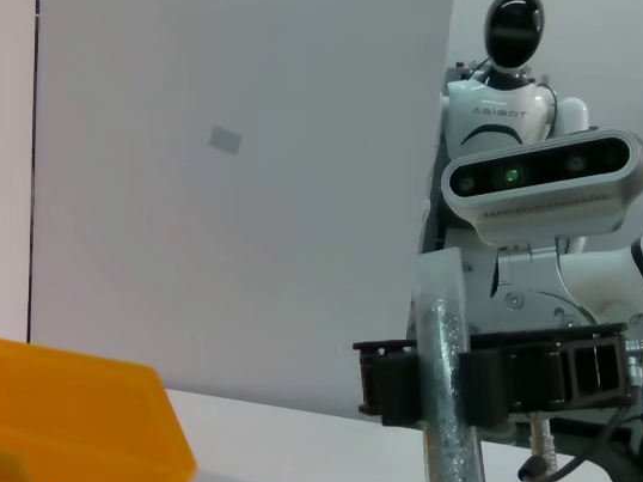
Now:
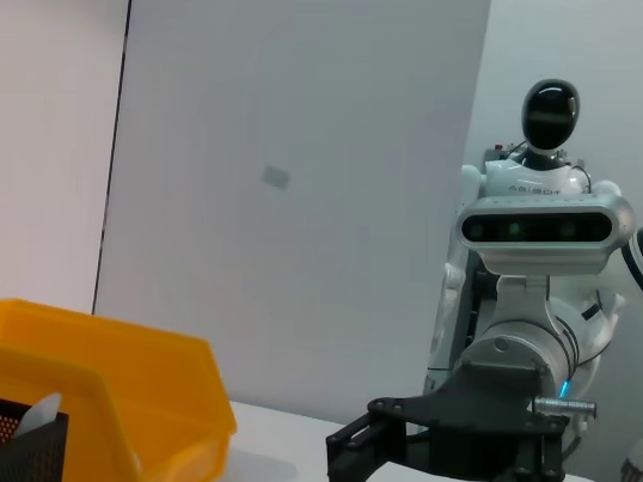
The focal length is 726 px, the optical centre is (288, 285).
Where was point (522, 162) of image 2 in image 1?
[486, 81]
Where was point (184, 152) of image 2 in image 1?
[118, 115]
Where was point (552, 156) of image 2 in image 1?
[517, 74]
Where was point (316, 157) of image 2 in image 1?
[270, 116]
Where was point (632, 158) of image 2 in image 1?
[597, 71]
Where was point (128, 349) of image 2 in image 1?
[61, 382]
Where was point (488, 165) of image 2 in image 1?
[450, 86]
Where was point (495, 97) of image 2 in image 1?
[454, 11]
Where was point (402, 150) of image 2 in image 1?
[368, 104]
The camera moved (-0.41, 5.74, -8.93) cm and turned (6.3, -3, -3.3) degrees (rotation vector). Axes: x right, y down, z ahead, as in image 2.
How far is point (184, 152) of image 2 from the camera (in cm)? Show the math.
Match in image 1: (118, 115)
Lens distortion: small
With the camera's turn undone = (118, 115) rotated by (-6.3, 3, 3.3) degrees = (168, 191)
Shift in y = 191 − 152 = 39 px
Pixels from centre = 191 − 285 = -94 px
Depth = (focal length × move down − pixels from centre × move ahead) ÷ shift = (726 × 5.74 − (-94) × (-8.93)) ÷ 39 = (4167.24 − 839.42) ÷ 39 = 3327.82 ÷ 39 = 85.3 cm
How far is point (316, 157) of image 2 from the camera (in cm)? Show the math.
Match in image 1: (270, 116)
Lens distortion: small
With the camera's turn undone = (270, 116) rotated by (-6.3, 3, 3.3) degrees = (315, 199)
Shift in y = 199 − 157 = 42 px
Pixels from centre = 199 − 285 = -86 px
Depth = (focal length × move down − pixels from centre × move ahead) ÷ shift = (726 × 5.74 − (-86) × (-8.93)) ÷ 42 = (4167.24 − 767.98) ÷ 42 = 3399.26 ÷ 42 = 80.9 cm
